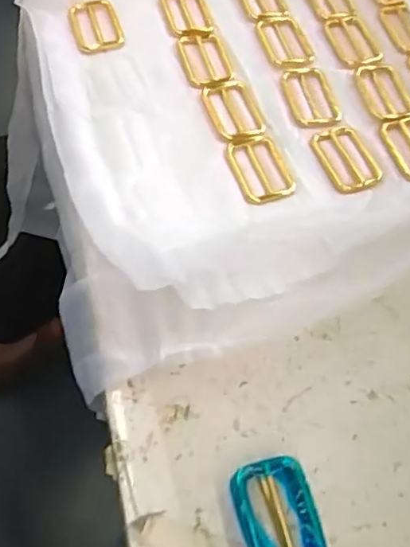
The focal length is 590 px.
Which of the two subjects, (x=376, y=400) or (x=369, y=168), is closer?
(x=376, y=400)

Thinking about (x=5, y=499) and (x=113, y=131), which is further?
(x=5, y=499)

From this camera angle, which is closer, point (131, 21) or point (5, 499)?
point (131, 21)

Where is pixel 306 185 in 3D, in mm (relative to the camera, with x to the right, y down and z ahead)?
(59, -51, 339)

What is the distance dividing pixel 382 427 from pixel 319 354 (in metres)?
0.043

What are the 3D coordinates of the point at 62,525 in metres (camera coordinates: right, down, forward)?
(-0.224, 0.393, 0.953)

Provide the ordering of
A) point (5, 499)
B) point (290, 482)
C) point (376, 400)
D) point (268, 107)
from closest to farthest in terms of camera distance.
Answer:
point (290, 482) → point (376, 400) → point (268, 107) → point (5, 499)

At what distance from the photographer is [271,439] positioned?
0.917ft

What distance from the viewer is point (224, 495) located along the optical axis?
0.876 feet

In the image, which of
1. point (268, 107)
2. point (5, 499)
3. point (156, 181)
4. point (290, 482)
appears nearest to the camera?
point (290, 482)

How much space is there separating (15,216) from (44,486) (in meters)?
0.665

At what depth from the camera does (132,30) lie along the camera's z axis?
0.382m

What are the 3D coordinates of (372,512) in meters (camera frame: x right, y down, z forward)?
(0.073, 0.103, 0.270)

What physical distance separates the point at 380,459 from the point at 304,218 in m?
0.125

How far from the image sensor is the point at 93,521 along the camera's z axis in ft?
3.158

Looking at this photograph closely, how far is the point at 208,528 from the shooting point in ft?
0.856

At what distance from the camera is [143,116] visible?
1.148 feet

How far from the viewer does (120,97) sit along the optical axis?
0.352 metres

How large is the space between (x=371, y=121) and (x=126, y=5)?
18.3cm

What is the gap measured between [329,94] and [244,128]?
6.2 cm

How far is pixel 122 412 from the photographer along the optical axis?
0.910 feet

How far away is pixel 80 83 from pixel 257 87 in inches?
4.42

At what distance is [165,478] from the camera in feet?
0.880
